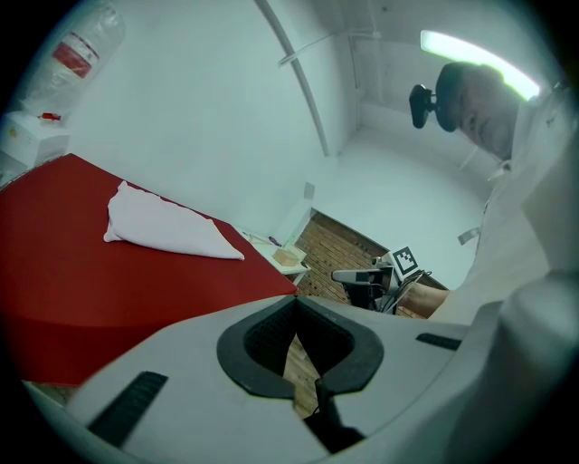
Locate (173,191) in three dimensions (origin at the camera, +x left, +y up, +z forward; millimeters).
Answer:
(728, 238, 665)

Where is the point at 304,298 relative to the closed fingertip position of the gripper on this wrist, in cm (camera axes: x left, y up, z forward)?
(-0.1, 0.1, -1.2)

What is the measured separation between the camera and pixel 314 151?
148.0 cm

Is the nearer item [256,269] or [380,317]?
[380,317]

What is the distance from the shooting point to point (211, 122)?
616mm

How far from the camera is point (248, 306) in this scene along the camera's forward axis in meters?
0.09

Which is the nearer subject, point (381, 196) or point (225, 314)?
point (225, 314)

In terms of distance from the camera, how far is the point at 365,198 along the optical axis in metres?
1.54

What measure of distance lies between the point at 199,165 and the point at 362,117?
2346 mm

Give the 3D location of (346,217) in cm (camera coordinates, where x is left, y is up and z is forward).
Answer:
(-64.9, 15.1, 158.0)

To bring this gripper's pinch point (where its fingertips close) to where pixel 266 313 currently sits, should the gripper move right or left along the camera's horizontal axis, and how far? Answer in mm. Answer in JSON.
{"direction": "left", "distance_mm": 24}

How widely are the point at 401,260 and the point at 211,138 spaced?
1.05 meters

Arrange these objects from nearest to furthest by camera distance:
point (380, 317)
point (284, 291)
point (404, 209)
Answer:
point (380, 317) < point (284, 291) < point (404, 209)

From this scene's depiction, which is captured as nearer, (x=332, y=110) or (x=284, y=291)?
(x=284, y=291)

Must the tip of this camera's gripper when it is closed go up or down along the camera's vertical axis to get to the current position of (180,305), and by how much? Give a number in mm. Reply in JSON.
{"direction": "down", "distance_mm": 113}

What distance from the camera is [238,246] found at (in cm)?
80.6

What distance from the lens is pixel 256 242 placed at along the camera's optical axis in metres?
1.13

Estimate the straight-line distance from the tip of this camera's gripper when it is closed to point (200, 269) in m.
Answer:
0.41

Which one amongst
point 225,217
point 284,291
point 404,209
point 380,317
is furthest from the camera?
point 404,209

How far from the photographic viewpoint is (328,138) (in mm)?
1451

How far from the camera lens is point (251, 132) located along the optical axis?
0.84 m

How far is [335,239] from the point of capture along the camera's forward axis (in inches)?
68.28

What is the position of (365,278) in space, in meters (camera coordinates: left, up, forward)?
(-0.148, -0.098, 0.251)

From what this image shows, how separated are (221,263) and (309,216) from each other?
1.53 m

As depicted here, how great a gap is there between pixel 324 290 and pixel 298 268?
0.65 meters

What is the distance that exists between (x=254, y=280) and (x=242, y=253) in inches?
9.45

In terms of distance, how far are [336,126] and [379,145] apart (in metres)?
0.75
